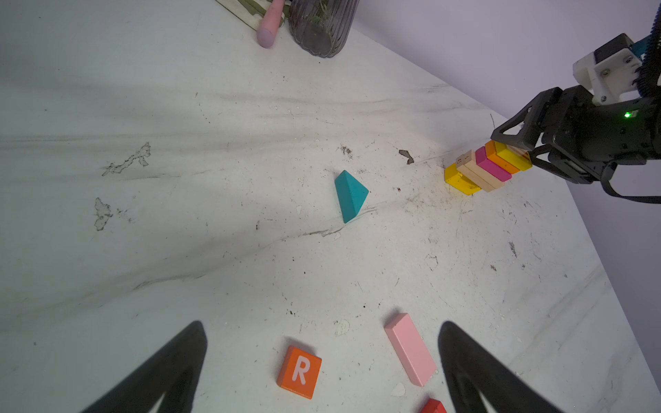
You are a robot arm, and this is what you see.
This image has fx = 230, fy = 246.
true distance the stacked coloured wood-block tower near (481, 171) to the point at (346, 132): 22.7 centimetres
viewer distance to the stacked coloured wood-block tower near (481, 171): 37.6 centimetres
deeper object, the point at (385, 376) vs the point at (418, 166): the point at (418, 166)
the point at (252, 22) to the point at (481, 221) straight line: 49.3 centimetres
